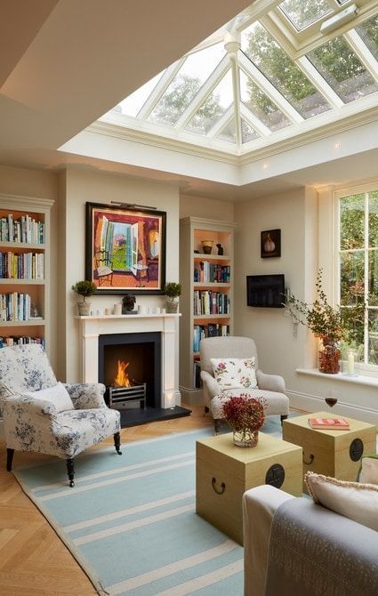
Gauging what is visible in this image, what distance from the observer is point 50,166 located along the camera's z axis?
460 cm

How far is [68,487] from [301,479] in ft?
5.42

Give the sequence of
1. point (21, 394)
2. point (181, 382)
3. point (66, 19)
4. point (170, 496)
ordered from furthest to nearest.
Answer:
1. point (181, 382)
2. point (21, 394)
3. point (170, 496)
4. point (66, 19)

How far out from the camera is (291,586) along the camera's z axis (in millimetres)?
1481

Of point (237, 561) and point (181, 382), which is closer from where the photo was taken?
point (237, 561)

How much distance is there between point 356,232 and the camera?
16.9 feet

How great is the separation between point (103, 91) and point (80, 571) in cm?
280

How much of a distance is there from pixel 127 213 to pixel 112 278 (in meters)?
0.77

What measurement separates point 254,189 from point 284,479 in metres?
3.78

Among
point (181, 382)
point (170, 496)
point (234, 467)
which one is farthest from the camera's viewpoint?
point (181, 382)

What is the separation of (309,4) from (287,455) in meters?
3.23

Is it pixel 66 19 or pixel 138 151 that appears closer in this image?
pixel 66 19

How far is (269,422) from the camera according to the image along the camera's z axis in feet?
15.7

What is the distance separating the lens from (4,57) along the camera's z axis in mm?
2484

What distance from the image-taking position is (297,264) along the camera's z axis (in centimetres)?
546

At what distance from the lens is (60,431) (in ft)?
10.7

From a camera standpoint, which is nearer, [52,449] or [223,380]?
[52,449]

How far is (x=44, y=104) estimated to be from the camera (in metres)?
3.05

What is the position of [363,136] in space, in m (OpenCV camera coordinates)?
(1.60, -1.48, 4.06)

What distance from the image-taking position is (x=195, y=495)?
10.1 feet

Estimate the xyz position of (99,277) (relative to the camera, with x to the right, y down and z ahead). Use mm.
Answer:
(-980, -228, 4840)

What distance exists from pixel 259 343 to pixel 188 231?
177cm

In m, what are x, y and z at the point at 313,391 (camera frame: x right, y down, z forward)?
(1.47, 1.11, 5.25)
